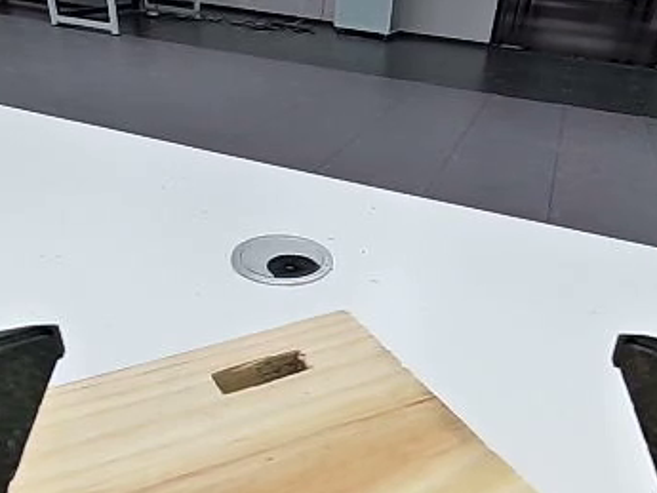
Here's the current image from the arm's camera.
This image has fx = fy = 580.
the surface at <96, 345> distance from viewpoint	10 in.
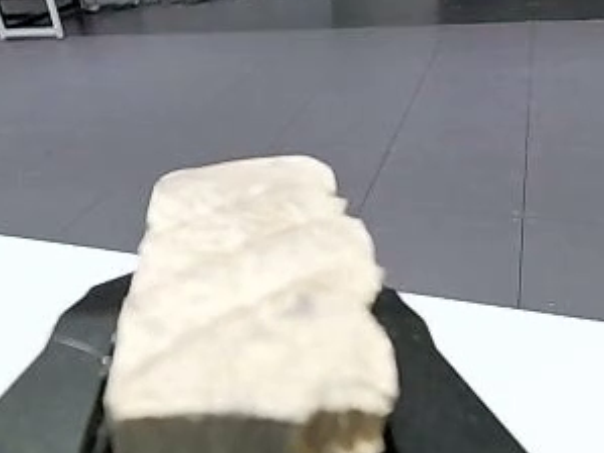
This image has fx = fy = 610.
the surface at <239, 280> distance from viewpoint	3 in.
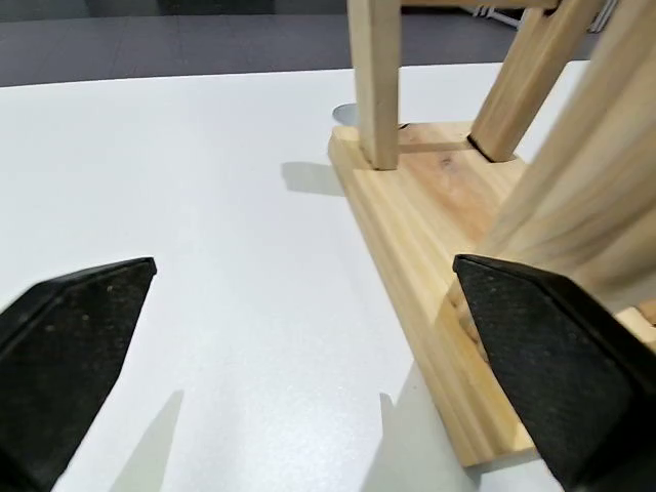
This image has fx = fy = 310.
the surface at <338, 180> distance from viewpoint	11 in.
